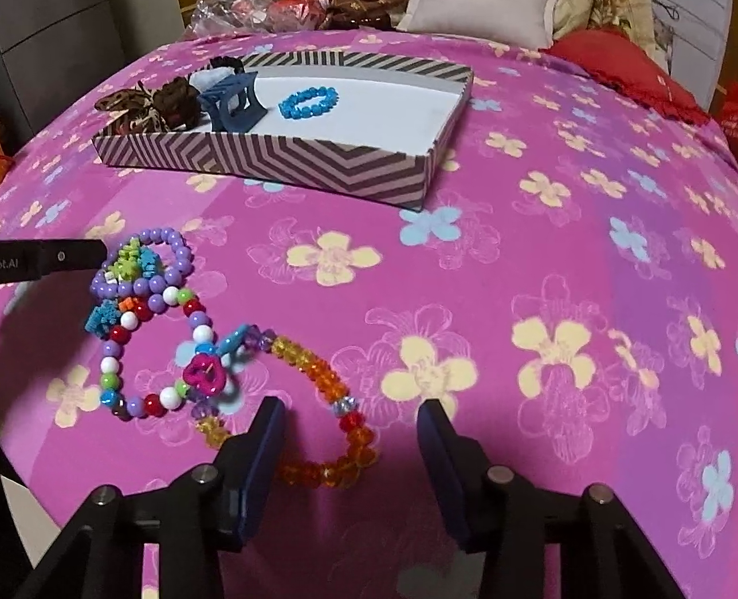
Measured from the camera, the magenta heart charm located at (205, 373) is 5 inches away.
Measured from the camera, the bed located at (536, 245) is 7 inches away.
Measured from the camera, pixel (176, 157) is 9 inches away.
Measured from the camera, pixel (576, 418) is 5 inches away.
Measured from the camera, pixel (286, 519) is 4 inches away.
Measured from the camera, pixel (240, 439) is 3 inches away.
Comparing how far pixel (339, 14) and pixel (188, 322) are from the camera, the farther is pixel (339, 14).
